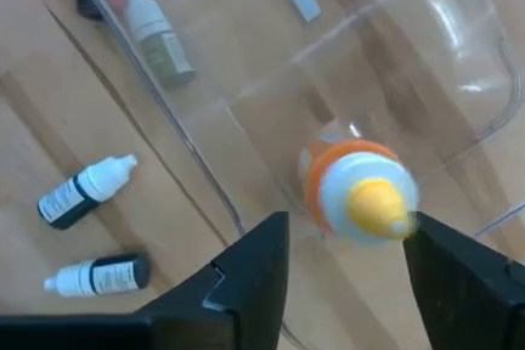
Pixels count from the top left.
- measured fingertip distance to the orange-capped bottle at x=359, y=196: 1.3 cm
